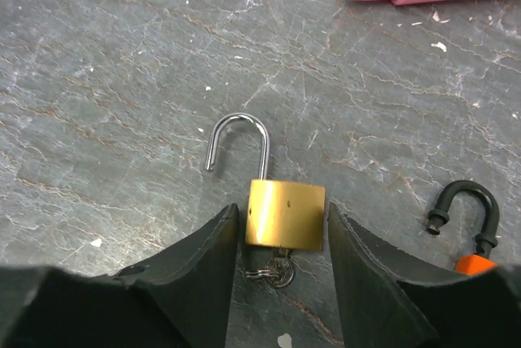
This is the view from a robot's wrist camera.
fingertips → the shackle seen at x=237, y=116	59 millimeters.
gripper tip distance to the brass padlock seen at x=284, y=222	9 millimeters.
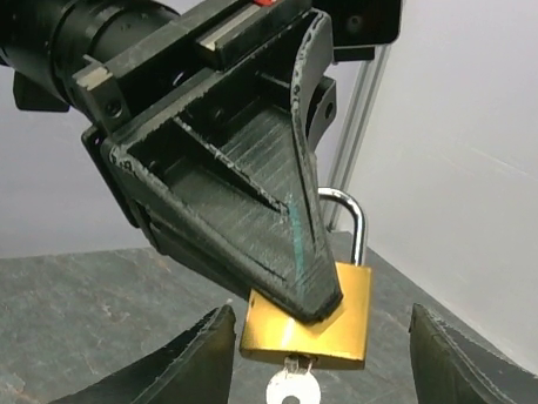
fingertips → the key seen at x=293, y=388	23 millimeters.
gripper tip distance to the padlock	15 millimeters.
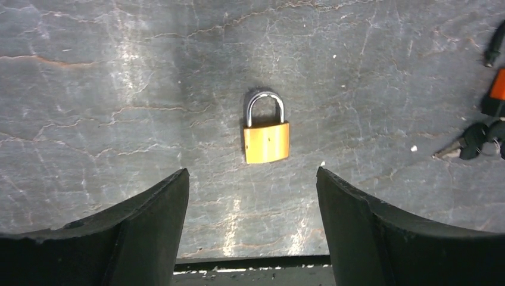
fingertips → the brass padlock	58 millimeters.
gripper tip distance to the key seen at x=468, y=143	246 millimeters.
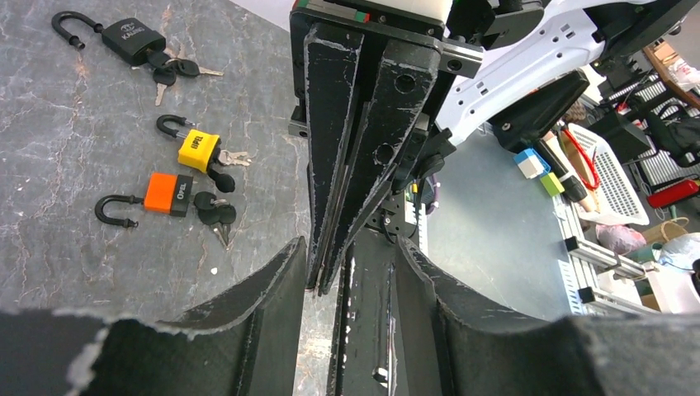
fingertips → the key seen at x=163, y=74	445 millimeters.
